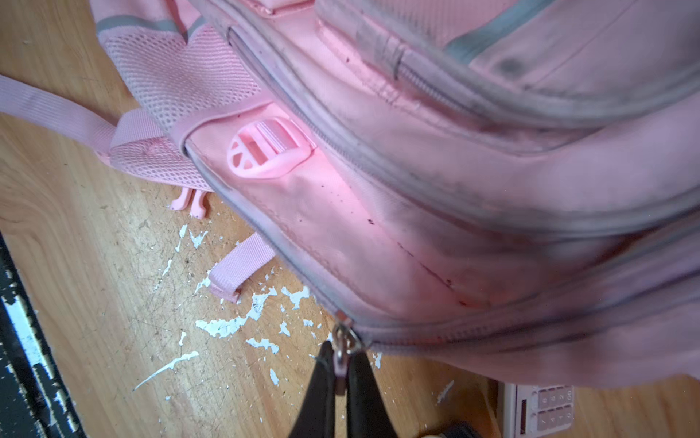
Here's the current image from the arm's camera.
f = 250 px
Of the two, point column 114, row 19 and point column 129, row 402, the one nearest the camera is point column 114, row 19.
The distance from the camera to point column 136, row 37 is 15.8 cm.
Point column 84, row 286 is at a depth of 19.9 cm.
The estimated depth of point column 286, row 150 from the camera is 13.0 cm.
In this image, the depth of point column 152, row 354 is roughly 20.7 cm.
